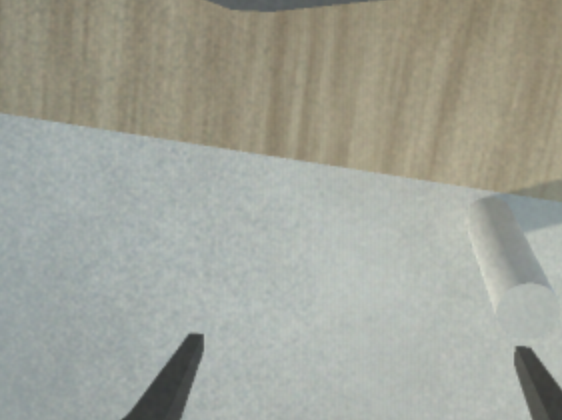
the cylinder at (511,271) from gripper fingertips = 0.05 meters
